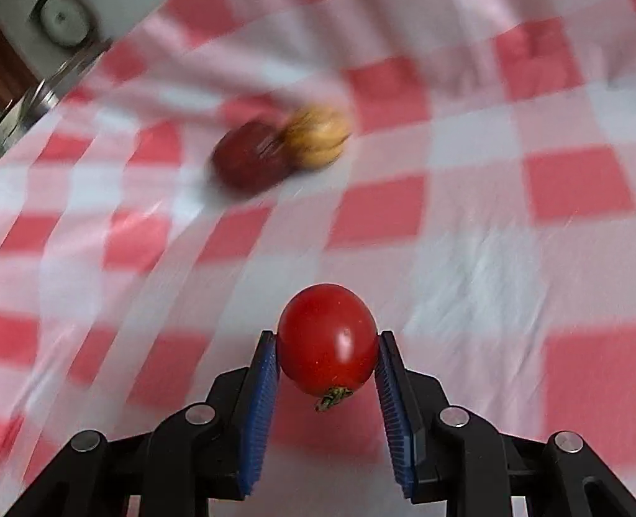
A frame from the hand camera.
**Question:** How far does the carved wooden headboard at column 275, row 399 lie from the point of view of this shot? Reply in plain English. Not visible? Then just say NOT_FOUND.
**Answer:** NOT_FOUND

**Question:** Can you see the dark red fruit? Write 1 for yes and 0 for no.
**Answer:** 1

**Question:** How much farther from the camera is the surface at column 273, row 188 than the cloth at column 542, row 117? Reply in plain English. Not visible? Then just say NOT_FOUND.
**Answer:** The depth gap between the cloth at column 542, row 117 and the farther surface at column 273, row 188 is 9.5 cm.

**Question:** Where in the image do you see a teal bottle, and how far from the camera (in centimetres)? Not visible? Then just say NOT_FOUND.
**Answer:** NOT_FOUND

